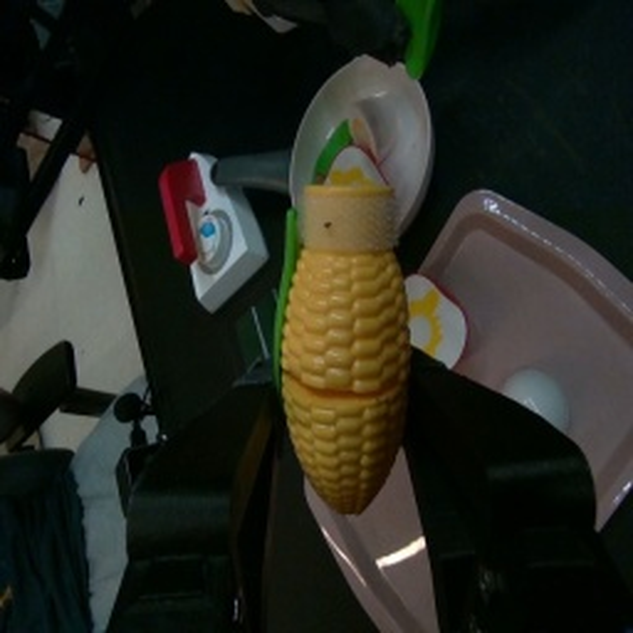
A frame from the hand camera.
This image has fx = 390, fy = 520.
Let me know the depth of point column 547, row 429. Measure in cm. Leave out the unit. 8.2
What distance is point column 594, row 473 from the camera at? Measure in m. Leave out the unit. 0.224
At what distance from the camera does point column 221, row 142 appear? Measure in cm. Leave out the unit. 43.2
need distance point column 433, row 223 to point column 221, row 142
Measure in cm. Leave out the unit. 25.9
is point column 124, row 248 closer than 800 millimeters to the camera yes
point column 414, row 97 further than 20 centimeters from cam yes
